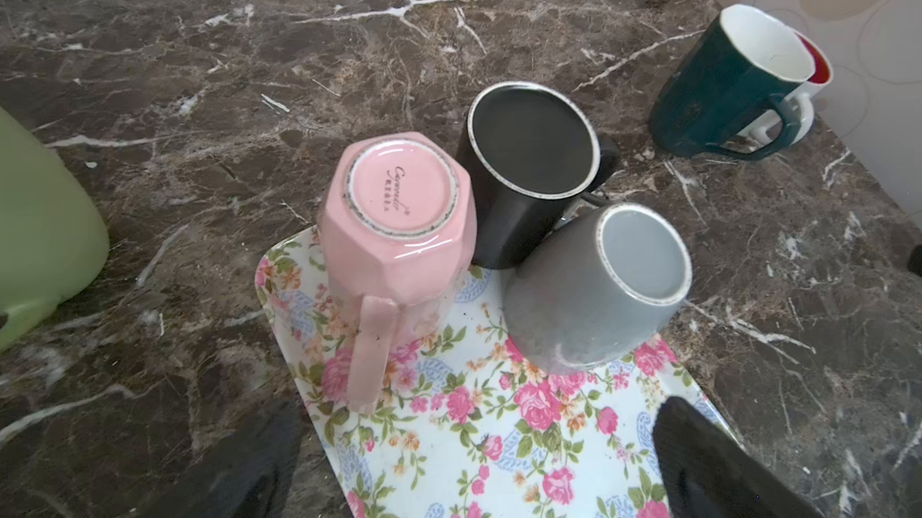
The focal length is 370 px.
To reach the grey ceramic mug at pixel x=597, y=290, the hand has to go right.
For a straight-on approach to the teal mug at pixel x=749, y=62, shift the end effector 21.2 centimeters to the right and 6.0 centimeters up.
To line up with the black ceramic mug at pixel x=535, y=157, the gripper must shift right.
The gripper is lined up with the floral-print rectangular tray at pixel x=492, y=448 once it moves 1.2 centimeters to the right and 12.7 centimeters down.
Moving straight along its axis, the tool tip reaches the level of the pink faceted ceramic mug at pixel x=398, y=218 after 7.2 centimeters.
The pink faceted ceramic mug at pixel x=398, y=218 is positioned to the gripper's left.
In end-effector coordinates, the vertical delta from the gripper's pointing axis to the black ceramic mug at pixel x=535, y=157 is 2.3 centimeters up.
In my own camera frame, to point at the pink faceted ceramic mug at pixel x=398, y=218 I have to go up.
